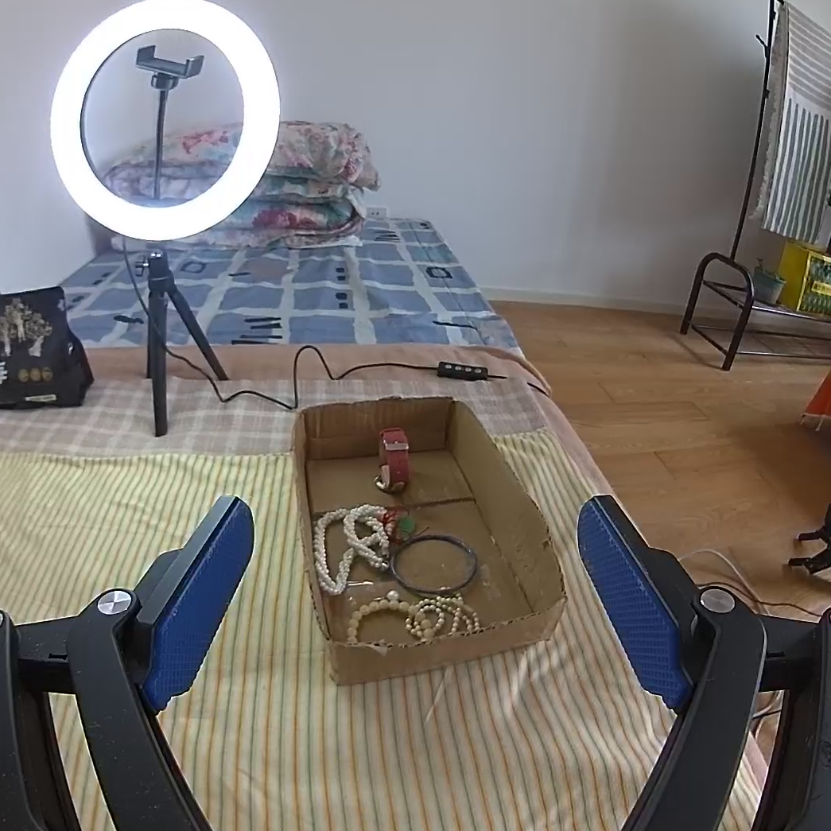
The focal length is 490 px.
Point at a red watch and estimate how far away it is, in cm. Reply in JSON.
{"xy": [395, 453], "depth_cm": 42.0}
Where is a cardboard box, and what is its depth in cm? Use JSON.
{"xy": [509, 477], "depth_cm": 40.1}
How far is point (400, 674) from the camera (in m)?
0.286
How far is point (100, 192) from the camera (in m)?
0.417
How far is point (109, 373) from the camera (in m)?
0.589
